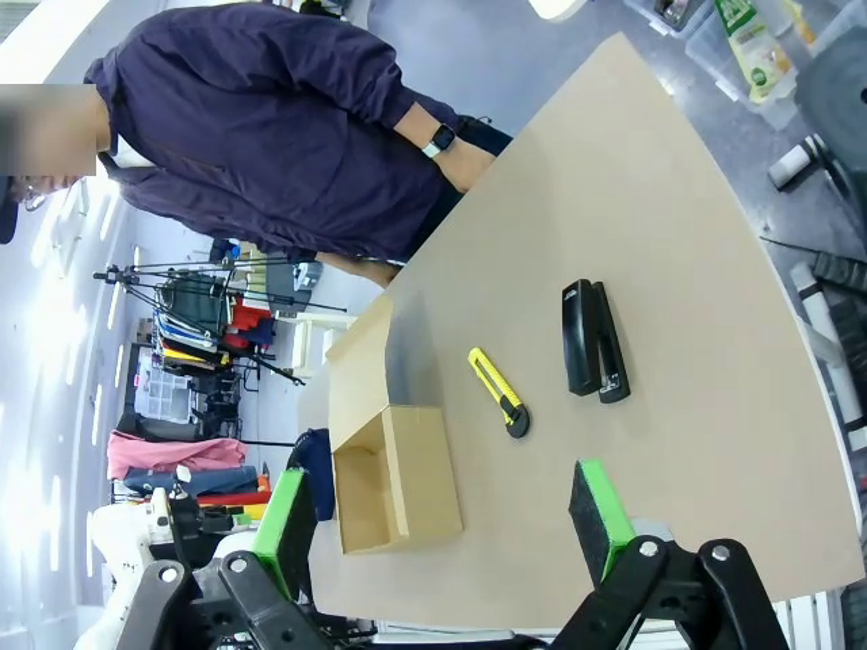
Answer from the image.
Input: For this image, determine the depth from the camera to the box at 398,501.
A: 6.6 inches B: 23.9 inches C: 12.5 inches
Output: B: 23.9 inches
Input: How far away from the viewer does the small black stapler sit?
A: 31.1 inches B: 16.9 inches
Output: B: 16.9 inches
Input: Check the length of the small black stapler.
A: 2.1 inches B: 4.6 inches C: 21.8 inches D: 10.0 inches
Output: B: 4.6 inches
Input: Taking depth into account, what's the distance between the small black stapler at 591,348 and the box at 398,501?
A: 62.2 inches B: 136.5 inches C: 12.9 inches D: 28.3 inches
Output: C: 12.9 inches
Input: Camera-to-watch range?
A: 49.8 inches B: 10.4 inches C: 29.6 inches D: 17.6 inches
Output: C: 29.6 inches
